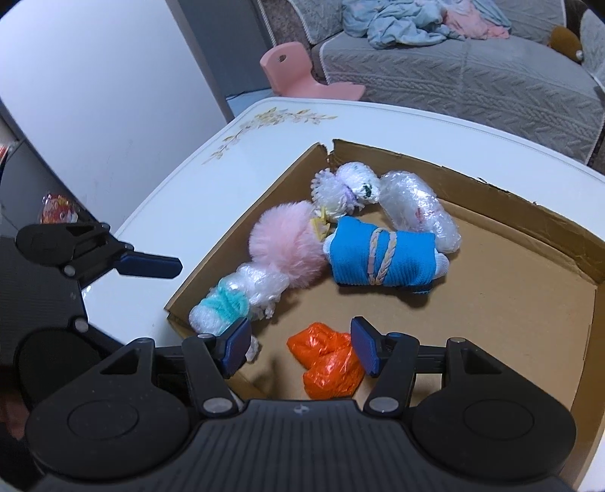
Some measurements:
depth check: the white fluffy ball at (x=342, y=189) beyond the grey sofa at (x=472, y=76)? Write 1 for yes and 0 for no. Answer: 0
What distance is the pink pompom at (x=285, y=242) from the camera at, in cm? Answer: 20.7 centimetres
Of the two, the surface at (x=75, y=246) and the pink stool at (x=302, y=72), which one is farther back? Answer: The pink stool at (x=302, y=72)
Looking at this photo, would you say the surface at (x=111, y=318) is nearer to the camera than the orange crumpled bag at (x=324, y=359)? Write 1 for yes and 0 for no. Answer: 0
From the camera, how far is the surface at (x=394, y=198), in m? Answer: 0.221 metres
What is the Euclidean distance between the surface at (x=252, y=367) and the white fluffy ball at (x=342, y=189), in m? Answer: 0.166 metres
